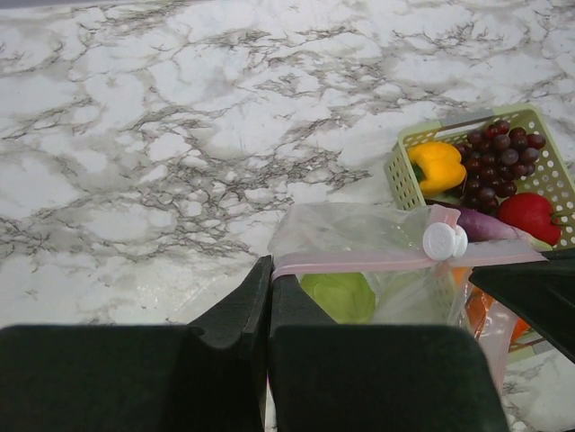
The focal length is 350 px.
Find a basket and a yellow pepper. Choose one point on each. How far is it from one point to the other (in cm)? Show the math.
Basket: at (552, 182), depth ≈ 47.0 cm
Yellow pepper: at (436, 161), depth ≈ 44.8 cm
Difference across the image ≈ 16.9 cm
Depth difference = 47.0 − 44.8 = 2.2 cm
Total distance = √(difference across the image² + depth difference²) = √(16.9² + 2.2²) = 17.0 cm
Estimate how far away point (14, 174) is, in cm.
46.5
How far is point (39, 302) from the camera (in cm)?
43.0
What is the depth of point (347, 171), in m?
0.512
